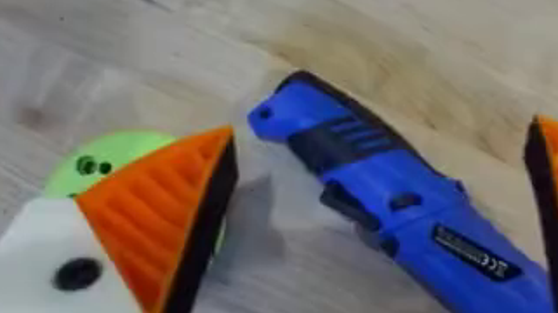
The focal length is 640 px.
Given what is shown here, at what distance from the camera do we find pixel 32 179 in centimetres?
34.5

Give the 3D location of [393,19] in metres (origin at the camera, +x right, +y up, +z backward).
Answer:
(0.069, 0.083, -0.375)

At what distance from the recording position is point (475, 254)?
29.6 cm

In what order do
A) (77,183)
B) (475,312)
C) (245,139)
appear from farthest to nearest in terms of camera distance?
(245,139), (77,183), (475,312)

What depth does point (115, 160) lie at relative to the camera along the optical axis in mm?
329

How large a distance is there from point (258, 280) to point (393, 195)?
90mm

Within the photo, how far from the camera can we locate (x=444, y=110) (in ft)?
1.214

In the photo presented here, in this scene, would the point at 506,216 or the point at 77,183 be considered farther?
the point at 506,216

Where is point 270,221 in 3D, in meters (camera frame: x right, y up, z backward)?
(-0.004, -0.035, -0.352)

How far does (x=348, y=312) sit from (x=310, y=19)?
167 mm

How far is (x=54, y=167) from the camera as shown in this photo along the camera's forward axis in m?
0.347

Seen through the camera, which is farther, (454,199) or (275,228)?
(275,228)

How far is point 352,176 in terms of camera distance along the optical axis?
1.032 feet

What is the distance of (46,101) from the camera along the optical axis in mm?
350

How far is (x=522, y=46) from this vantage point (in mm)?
381

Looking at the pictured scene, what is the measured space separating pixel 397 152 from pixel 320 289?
0.088 metres

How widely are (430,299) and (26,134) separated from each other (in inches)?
9.15

